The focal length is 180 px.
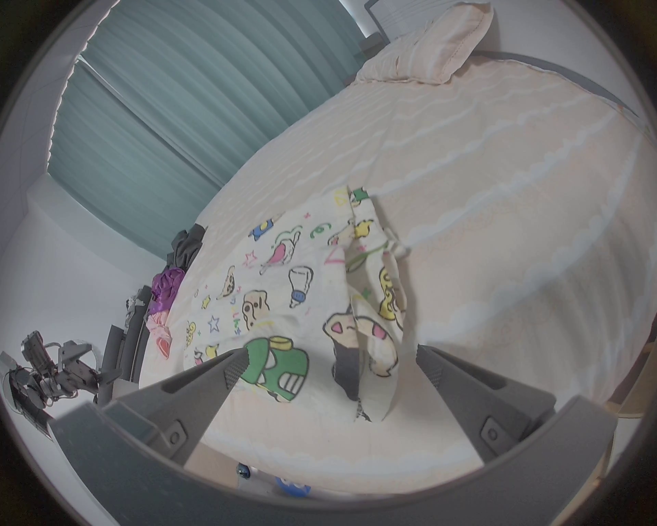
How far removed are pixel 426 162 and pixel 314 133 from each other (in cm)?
45.4

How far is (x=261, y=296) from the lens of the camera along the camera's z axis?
167 millimetres

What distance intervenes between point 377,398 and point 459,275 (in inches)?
3.75

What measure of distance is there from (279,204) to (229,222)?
265 millimetres

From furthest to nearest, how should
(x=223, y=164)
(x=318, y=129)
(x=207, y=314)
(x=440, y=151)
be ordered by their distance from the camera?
(x=223, y=164) > (x=318, y=129) > (x=207, y=314) > (x=440, y=151)

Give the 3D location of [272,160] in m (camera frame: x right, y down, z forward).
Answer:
(-0.218, -0.402, 0.612)

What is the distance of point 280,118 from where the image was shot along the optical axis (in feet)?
3.726

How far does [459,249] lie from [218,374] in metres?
0.163

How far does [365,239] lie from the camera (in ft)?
0.453

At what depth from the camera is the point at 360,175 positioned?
0.731 ft

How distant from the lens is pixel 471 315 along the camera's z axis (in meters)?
0.089

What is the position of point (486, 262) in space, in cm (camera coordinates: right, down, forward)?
(10.8, -0.1, 9.6)

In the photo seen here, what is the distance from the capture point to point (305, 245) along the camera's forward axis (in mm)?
168

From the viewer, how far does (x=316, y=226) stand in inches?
6.82

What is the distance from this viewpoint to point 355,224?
156 mm

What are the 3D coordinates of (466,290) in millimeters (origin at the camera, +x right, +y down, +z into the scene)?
(90, 18, 97)

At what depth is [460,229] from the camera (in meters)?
0.117

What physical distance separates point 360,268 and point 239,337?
0.137 m

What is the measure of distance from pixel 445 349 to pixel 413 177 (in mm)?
167

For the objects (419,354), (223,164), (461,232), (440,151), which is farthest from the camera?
(223,164)

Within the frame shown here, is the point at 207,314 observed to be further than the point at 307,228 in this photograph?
Yes

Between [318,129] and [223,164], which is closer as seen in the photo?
[318,129]

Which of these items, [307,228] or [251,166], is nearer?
[307,228]
